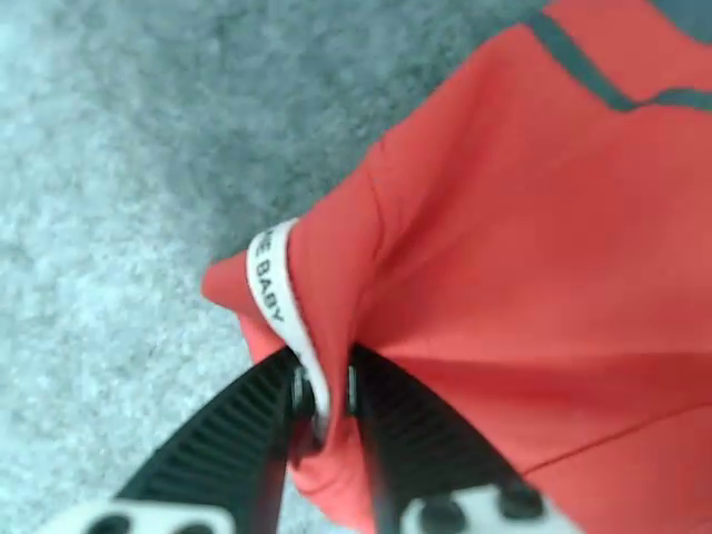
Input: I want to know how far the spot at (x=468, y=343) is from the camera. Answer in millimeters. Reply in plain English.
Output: The range from the camera to the spot at (x=468, y=343) is 126 millimeters.
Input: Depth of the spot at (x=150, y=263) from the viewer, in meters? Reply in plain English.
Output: Measured from the camera, the spot at (x=150, y=263) is 0.120 meters away.
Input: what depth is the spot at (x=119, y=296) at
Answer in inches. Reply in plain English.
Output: The spot at (x=119, y=296) lies at roughly 4.9 inches from the camera.
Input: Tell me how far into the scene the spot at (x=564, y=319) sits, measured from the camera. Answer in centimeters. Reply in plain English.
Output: The distance between the lens and the spot at (x=564, y=319) is 12.4 centimeters.
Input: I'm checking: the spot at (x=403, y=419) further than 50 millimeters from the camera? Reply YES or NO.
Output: YES
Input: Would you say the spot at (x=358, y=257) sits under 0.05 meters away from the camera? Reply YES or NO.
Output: NO
